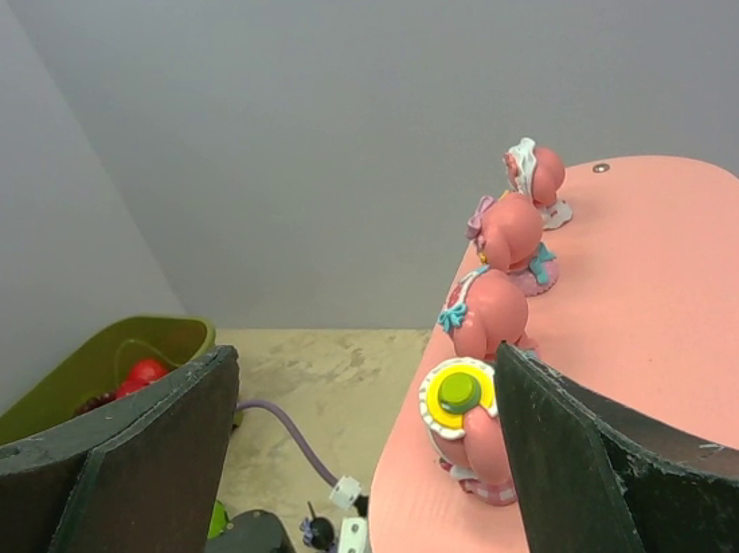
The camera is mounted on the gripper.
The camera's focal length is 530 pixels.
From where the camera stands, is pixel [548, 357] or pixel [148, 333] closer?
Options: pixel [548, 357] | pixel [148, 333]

pixel [548, 357]

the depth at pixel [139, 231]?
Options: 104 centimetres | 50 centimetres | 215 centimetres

104 centimetres

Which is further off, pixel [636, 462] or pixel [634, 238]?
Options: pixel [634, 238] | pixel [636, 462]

pixel [634, 238]

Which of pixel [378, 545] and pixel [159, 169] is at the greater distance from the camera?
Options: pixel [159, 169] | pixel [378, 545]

pixel [159, 169]

